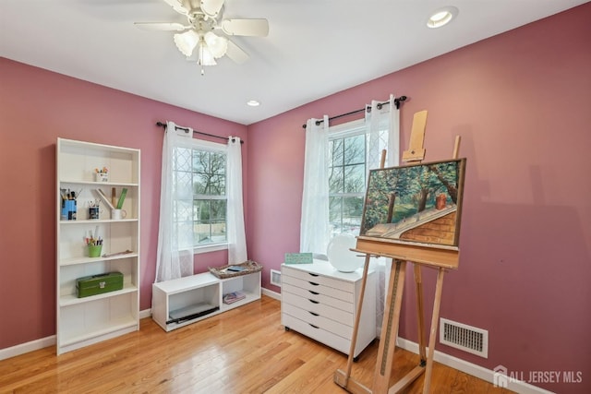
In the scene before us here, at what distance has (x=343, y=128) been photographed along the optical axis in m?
2.72

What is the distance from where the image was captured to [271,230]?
349cm

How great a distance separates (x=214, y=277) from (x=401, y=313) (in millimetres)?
2089

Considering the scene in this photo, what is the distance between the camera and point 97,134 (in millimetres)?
2531

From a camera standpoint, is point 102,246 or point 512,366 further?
point 102,246

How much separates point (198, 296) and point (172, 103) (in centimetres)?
239

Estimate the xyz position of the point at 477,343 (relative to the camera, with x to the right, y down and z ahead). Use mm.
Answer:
(1345, 1083, 1864)

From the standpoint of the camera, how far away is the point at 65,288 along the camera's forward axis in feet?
7.70

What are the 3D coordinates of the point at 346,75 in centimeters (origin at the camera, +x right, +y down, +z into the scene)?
(49, -116, 240)

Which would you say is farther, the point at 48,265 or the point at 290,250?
the point at 290,250

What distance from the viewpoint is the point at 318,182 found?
2850 mm

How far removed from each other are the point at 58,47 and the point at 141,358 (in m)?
2.56

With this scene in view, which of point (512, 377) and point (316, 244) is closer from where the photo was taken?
point (512, 377)

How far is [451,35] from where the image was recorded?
1.84 meters

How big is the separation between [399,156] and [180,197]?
2.47 metres

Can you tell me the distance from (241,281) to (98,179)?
2094mm

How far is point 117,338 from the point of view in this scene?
2.42 meters

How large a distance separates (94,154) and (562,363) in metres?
4.06

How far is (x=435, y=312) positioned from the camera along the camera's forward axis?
137cm

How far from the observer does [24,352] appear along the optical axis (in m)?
2.14

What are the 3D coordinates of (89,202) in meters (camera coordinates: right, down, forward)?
(-2.03, 0.05, 2.48)
